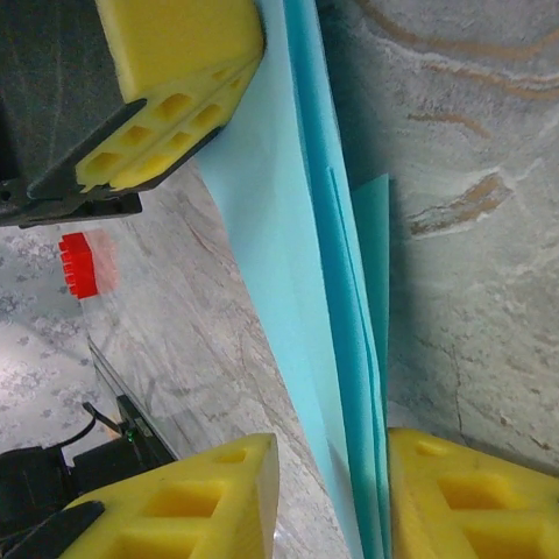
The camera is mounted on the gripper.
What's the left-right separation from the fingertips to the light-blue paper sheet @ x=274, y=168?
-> 0.6 inches to the left
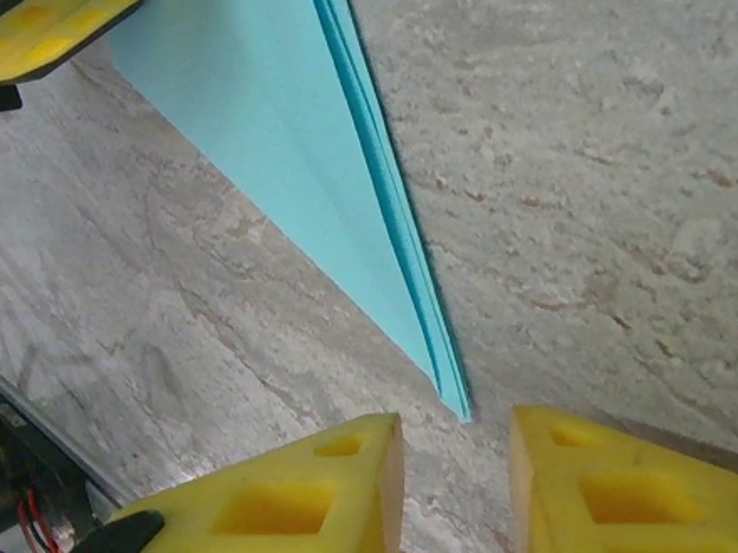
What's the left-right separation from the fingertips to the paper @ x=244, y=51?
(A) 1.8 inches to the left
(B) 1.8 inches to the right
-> A
